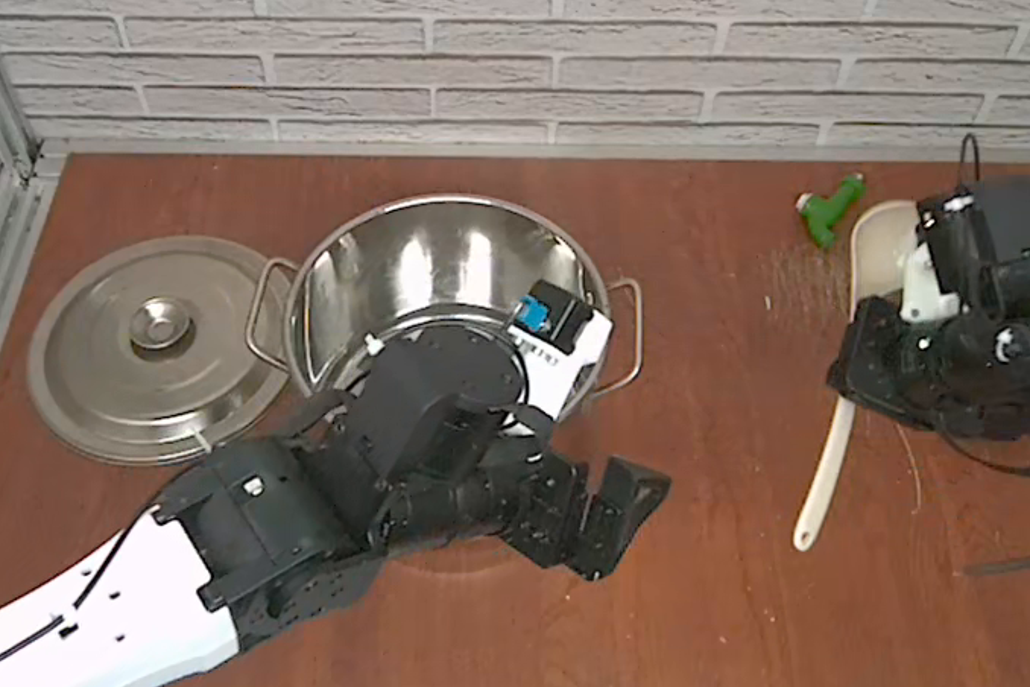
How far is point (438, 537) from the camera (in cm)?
56.2
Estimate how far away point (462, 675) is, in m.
0.87
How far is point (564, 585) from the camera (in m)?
0.92
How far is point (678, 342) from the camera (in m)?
1.08
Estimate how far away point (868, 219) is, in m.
0.81
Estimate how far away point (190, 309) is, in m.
1.07
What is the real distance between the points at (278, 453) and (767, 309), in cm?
68.8
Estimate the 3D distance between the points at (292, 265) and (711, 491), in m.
0.42
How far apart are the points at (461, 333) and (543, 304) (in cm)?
7.3
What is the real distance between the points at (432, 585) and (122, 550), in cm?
48.7
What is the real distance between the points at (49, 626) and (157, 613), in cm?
4.2
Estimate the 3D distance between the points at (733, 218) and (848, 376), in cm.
49.0
